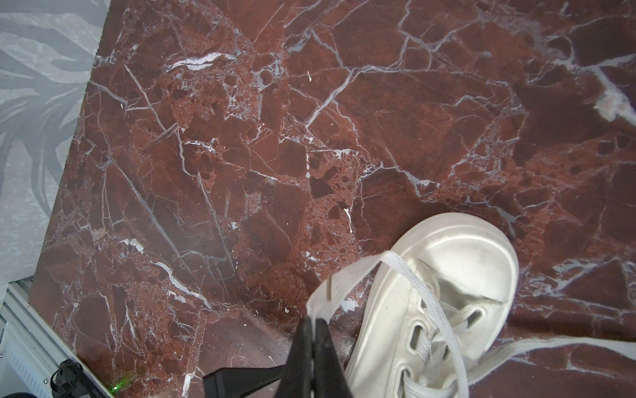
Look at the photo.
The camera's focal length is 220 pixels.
To center the gripper on the shoe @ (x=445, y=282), go left or right? Answer in a sentence.
To grasp the shoe, the jaws have to slide right.
Report the distance the shoe lies ahead of the fingertips along the gripper's heading. Answer in a sentence.
Along the gripper's pointing direction, the shoe lies ahead of the fingertips by 75 mm.
